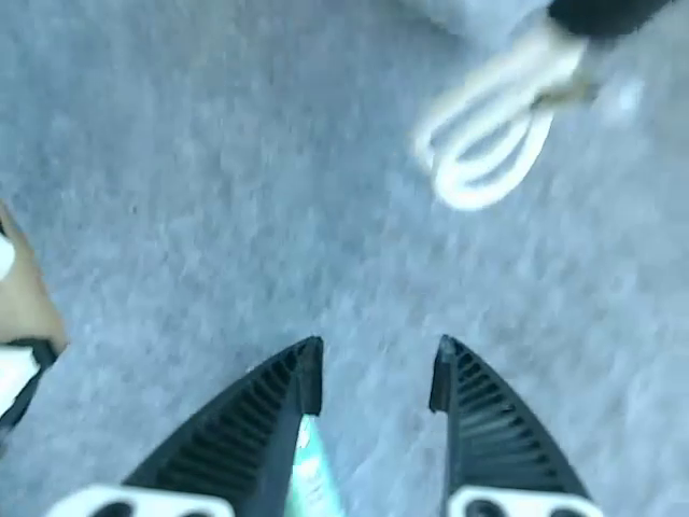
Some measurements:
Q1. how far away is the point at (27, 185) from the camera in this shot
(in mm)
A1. 185 mm

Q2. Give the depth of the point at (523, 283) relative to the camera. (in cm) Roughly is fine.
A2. 22 cm

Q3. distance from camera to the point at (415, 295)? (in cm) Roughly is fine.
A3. 21 cm

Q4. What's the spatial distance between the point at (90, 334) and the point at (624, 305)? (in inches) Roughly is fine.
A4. 9 in

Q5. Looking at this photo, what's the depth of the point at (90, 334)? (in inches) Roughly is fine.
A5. 8 in

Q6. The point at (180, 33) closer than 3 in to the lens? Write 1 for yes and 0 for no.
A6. 0

